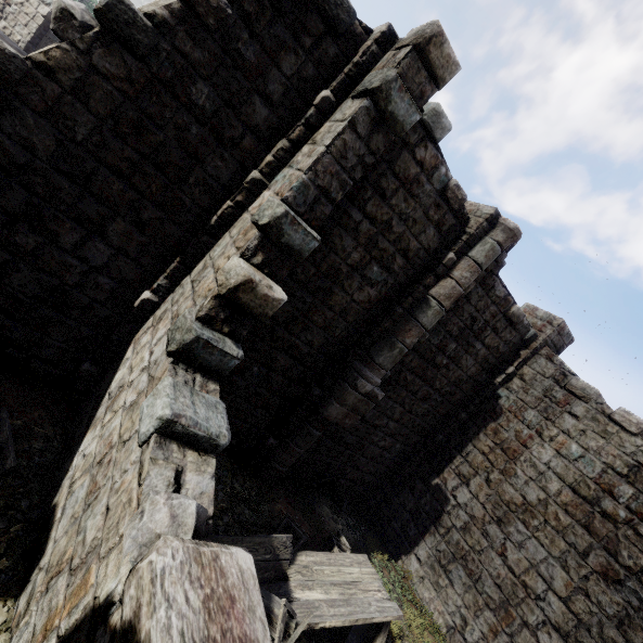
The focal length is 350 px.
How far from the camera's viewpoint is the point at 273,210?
15.1 feet

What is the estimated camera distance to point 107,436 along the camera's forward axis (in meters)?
4.16

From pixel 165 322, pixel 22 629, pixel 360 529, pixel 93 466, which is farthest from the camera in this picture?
pixel 360 529

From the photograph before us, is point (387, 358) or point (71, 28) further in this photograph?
point (387, 358)

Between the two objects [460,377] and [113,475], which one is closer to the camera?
[113,475]

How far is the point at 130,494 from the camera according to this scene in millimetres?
3056

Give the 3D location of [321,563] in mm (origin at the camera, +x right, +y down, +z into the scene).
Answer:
(-11, 4552, 6664)

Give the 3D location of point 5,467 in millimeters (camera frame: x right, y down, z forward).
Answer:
(-3860, 1783, 4189)

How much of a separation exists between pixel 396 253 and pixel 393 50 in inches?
141

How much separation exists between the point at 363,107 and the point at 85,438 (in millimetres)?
5977

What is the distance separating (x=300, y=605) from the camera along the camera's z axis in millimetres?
5519

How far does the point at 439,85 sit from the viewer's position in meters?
5.14

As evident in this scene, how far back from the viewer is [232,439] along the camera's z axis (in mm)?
8248

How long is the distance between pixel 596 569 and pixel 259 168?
10.5 m

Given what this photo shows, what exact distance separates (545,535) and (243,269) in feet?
30.7

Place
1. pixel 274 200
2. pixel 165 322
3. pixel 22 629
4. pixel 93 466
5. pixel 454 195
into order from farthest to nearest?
pixel 454 195 > pixel 165 322 > pixel 274 200 > pixel 93 466 > pixel 22 629

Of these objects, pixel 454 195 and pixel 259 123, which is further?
pixel 454 195

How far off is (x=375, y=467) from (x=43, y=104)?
11.2 metres

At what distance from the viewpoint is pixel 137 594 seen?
2.25 metres

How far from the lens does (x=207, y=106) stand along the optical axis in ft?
16.6

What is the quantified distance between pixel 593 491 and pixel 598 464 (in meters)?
0.63

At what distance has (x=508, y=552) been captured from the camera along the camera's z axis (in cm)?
866

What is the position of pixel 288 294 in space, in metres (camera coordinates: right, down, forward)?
(-0.67, -0.56, 7.04)
